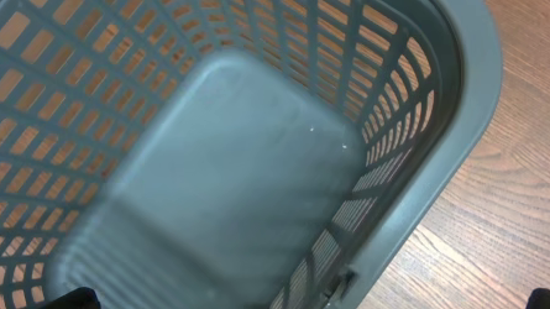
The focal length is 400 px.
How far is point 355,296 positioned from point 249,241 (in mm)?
276

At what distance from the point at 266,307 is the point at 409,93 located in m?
0.283

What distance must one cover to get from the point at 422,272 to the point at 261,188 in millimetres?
205

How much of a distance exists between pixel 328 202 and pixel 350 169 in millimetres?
44

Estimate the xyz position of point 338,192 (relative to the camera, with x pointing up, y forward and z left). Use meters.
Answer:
(-0.042, 0.443, -0.071)

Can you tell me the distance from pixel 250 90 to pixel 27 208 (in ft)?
0.838

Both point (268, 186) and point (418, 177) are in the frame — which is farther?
point (268, 186)

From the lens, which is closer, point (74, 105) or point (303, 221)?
point (74, 105)

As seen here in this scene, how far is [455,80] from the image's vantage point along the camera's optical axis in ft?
0.668

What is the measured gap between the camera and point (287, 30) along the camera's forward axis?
1.181 ft

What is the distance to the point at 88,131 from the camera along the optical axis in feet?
1.317

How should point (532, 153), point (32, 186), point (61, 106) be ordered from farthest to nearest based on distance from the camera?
point (532, 153), point (32, 186), point (61, 106)

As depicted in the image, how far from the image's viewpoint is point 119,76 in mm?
388

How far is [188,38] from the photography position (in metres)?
0.434

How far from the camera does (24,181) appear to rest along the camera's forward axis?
37.6cm

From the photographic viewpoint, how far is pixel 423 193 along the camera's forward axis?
187 mm

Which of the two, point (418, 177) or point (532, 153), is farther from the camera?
point (532, 153)

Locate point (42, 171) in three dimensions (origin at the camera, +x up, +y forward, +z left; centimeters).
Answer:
(-1.6, 37.9, 21.0)

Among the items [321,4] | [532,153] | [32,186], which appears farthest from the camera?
[532,153]

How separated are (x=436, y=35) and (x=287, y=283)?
30.8 centimetres

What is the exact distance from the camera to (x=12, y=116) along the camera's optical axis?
32.1 cm

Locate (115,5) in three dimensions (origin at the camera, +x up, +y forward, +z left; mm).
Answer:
(118, 333, 126)

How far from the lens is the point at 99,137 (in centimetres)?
42.2
